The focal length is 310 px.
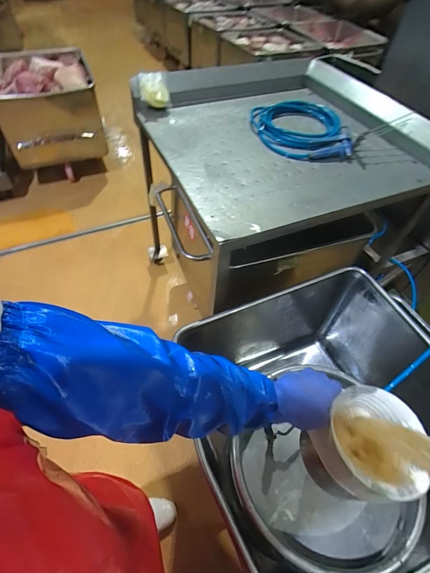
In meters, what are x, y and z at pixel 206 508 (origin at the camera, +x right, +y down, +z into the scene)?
(-0.033, 0.810, 1.160)

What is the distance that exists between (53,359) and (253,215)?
684 millimetres

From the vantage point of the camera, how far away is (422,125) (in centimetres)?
103.7

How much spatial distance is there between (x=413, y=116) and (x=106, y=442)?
64.78 inches

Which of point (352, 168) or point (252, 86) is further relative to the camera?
point (252, 86)

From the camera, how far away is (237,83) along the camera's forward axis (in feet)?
4.057

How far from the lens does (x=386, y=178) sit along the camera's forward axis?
0.943m

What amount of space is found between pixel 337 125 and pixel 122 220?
4.595 feet

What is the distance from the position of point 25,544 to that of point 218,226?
2.282ft

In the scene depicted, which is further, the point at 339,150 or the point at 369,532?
the point at 339,150

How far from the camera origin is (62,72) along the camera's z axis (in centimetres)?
183.2

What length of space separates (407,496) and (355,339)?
754 millimetres

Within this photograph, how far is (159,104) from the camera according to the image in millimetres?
1160

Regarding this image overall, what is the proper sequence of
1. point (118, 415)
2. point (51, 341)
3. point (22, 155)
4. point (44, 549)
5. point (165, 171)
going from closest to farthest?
point (44, 549)
point (51, 341)
point (118, 415)
point (165, 171)
point (22, 155)

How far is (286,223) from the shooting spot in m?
0.827

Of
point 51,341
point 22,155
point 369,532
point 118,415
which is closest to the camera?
point 51,341

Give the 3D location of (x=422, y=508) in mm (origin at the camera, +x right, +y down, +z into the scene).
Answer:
(392, 419, 615)

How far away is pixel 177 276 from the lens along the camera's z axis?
5.769ft

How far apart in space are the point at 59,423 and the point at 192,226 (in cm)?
100.7

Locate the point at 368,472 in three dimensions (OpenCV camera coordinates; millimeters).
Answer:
(238, 289, 502)

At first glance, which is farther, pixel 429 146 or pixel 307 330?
pixel 307 330

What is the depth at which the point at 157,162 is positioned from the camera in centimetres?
115.4

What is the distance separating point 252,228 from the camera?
81.3 cm
